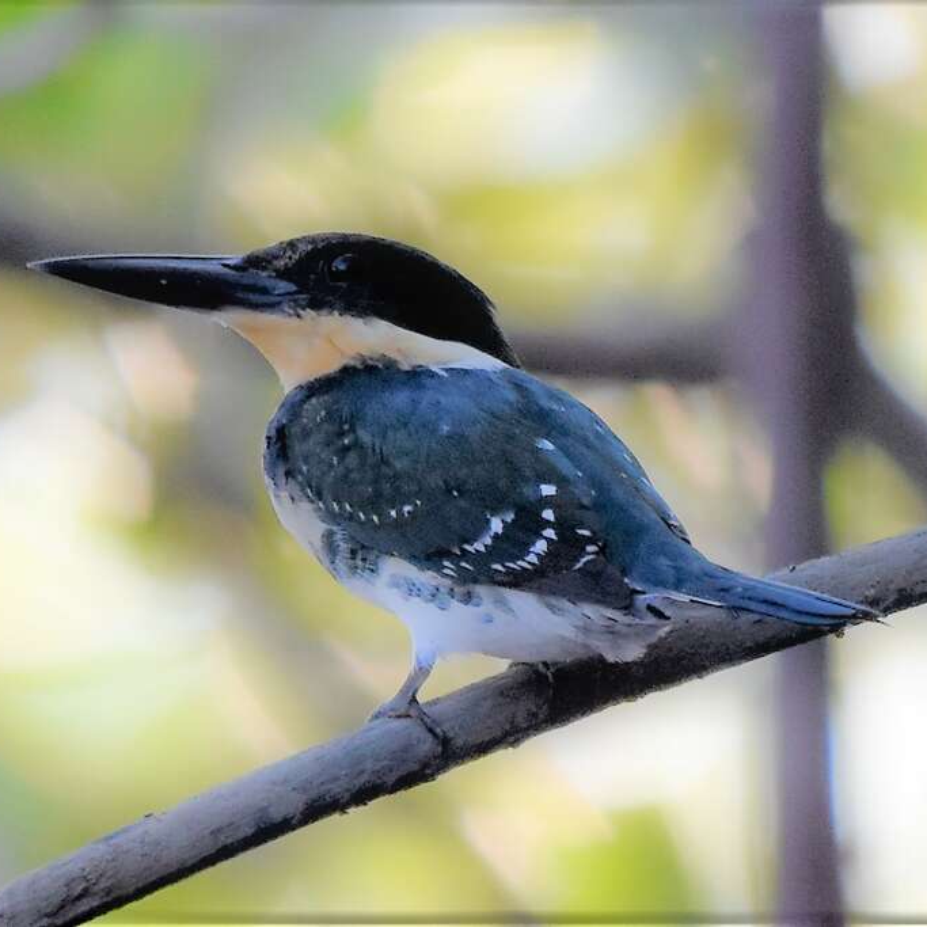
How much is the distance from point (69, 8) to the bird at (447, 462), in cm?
My estimate is 15.5 centimetres.
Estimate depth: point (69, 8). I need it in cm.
Depth: 48.2 centimetres.
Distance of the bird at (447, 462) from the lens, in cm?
Close to 39.9 centimetres.
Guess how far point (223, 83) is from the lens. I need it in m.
Somewhere near 0.486 metres.
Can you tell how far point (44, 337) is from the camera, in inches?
Point (44, 337) sits about 18.5 inches away.
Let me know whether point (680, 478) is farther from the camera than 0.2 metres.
Yes
